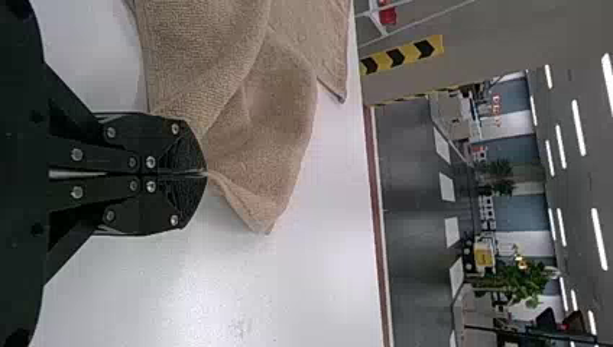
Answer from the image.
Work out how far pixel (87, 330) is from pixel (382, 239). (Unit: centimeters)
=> 292.4 centimeters
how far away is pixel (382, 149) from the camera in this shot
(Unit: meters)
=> 3.289 meters
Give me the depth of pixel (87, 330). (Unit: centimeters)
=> 16.7 centimeters
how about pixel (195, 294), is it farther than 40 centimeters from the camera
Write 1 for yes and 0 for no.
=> 0
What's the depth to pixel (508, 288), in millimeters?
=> 7224 millimeters
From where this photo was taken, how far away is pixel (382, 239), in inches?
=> 115.4 inches
